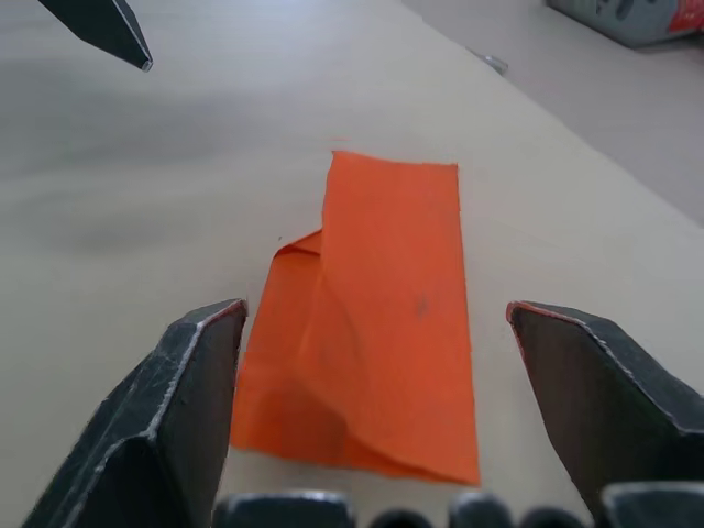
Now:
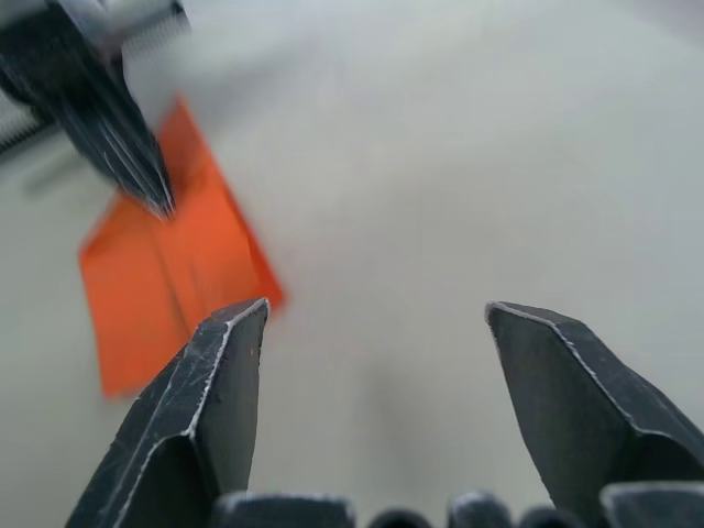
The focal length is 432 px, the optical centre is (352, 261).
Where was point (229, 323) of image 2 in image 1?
on the gripper
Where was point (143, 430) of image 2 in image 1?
on the gripper
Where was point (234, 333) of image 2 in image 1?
on the gripper
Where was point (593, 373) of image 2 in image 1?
on the gripper
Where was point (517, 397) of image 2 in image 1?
on the gripper
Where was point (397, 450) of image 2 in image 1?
out of view
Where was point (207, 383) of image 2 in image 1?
on the gripper
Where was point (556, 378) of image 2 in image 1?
on the gripper
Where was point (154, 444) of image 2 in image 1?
on the gripper
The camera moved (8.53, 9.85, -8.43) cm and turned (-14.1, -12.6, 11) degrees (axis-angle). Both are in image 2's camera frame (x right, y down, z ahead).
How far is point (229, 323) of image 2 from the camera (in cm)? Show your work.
In image 1: it moves with the camera, so can't triangulate
Depth by eye ≈ 7.8 cm
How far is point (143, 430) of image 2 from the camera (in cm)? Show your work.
In image 1: it moves with the camera, so can't triangulate
Depth by eye ≈ 5.9 cm
